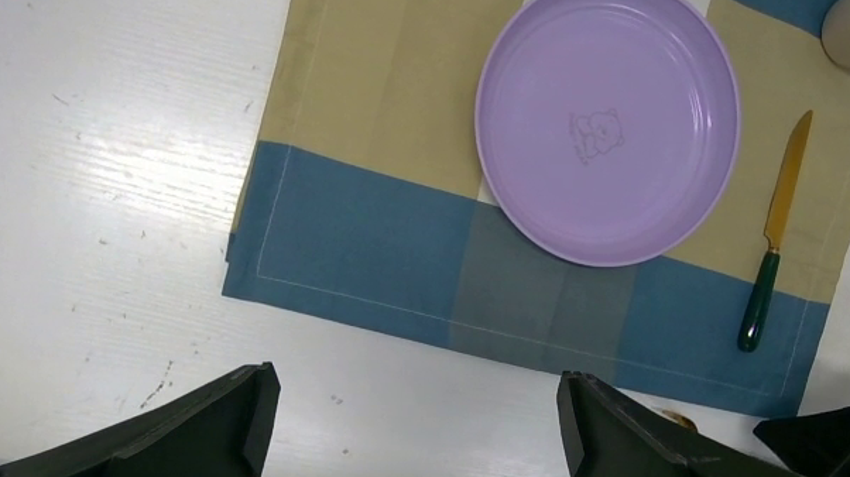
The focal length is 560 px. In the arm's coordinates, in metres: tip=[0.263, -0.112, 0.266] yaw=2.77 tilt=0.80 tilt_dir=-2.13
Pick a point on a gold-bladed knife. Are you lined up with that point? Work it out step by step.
Gold-bladed knife: pixel (757, 306)
Spot straight below the gripper: (361, 307)
Gap right in the picture ≈ 0.316 m
Gap up in the picture ≈ 0.000 m
Picture right, in the arm's axes = (cos(yaw), sin(yaw)) = (cos(2.77), sin(2.77)) = (-0.932, 0.363)
Picture up, in the arm's axes = (-sin(yaw), cos(yaw)) = (-0.363, -0.932)
Move = gap right × picture right + gap up × picture up = 0.316 × (-0.932, 0.363) + 0.000 × (-0.363, -0.932) = (-0.295, 0.115) m
Goal = tip + move = (0.263, -0.112) + (-0.295, 0.115) = (-0.032, 0.003) m
Length of the move = √((-0.295)² + 0.115²) = 0.317 m
Lined up (within 0.02 m)? 0.317 ≥ 0.02, so no
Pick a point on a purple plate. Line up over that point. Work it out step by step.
Purple plate: pixel (607, 123)
Spot straight below the gripper: (361, 307)
Gap right in the picture ≈ 0.181 m
Gap up in the picture ≈ 0.136 m
Picture right, in the arm's axes = (cos(yaw), sin(yaw)) = (cos(2.77), sin(2.77)) = (-0.932, 0.363)
Picture up, in the arm's axes = (-sin(yaw), cos(yaw)) = (-0.363, -0.932)
Move = gap right × picture right + gap up × picture up = 0.181 × (-0.932, 0.363) + 0.136 × (-0.363, -0.932) = (-0.218, -0.061) m
Goal = tip + move = (0.263, -0.112) + (-0.218, -0.061) = (0.045, -0.173) m
Length of the move = √((-0.218)² + (-0.061)²) = 0.226 m
Lined up before the move (within 0.02 m)? 0.226 ≥ 0.02, so no
